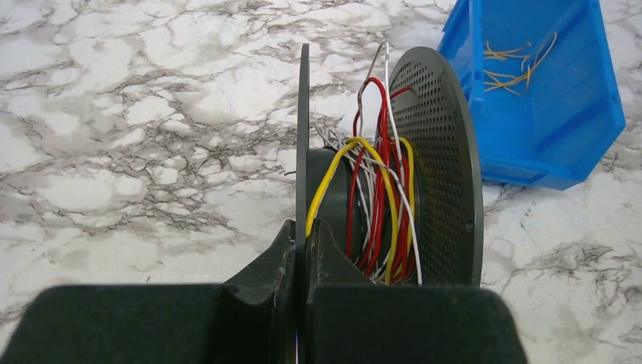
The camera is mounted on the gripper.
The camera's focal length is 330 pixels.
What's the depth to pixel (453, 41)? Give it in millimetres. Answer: 431
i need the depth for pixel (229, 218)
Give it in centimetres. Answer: 37.1
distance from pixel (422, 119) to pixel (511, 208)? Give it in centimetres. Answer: 30.3
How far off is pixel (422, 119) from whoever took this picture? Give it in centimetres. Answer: 16.3
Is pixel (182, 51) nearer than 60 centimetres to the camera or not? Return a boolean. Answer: True
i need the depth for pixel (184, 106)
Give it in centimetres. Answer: 42.1
